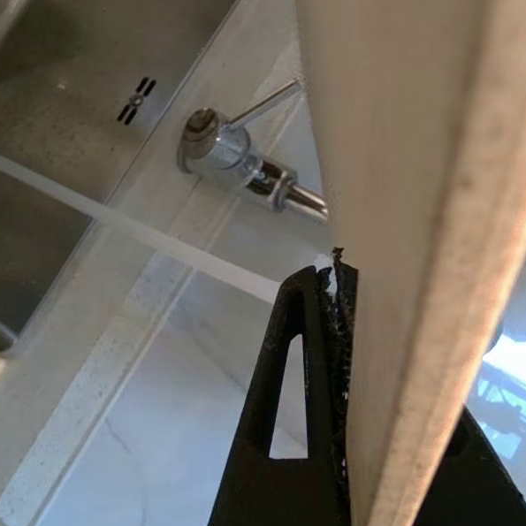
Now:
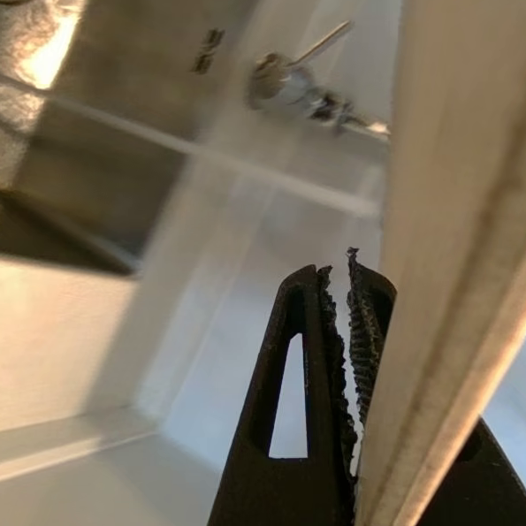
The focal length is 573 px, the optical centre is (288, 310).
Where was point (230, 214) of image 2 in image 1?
[144, 289]
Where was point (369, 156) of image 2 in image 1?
[313, 239]
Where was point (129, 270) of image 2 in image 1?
[6, 344]
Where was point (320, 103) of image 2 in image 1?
[258, 173]
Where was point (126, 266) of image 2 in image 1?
[3, 340]
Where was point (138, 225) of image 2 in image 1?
[24, 293]
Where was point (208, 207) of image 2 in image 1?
[116, 278]
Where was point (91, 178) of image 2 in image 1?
out of view
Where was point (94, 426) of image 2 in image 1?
out of view
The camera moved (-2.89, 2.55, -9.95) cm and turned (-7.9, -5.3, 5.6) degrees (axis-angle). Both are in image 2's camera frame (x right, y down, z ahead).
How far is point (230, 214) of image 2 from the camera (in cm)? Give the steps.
Match in image 1: (144, 289)
Lens distortion: small
Without the rotation = (144, 289) rotated by (7.9, 5.3, -5.6) degrees = (193, 222)
Shift in x = 193 − 230 = -37 px
Pixels from centre = 193 − 288 = -95 px
Depth = (focal length × move right − pixels from centre × move ahead) / shift = (573 × (-2.89) − (-95) × (-9.95)) / (-37) = (-1655.97 − 945.25) / (-37) = -2601.22 / (-37) = 70.3 cm
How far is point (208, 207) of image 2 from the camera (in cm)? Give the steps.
Match in image 1: (116, 278)
Lens distortion: small
Without the rotation = (116, 278) rotated by (7.9, 5.3, -5.6) degrees = (164, 214)
Shift in x = 164 − 208 = -44 px
Pixels from centre = 164 − 288 = -124 px
Depth = (focal length × move right − pixels from centre × move ahead) / shift = (573 × (-2.89) − (-124) × (-9.95)) / (-44) = (-1655.97 − 1233.8) / (-44) = -2889.77 / (-44) = 65.7 cm
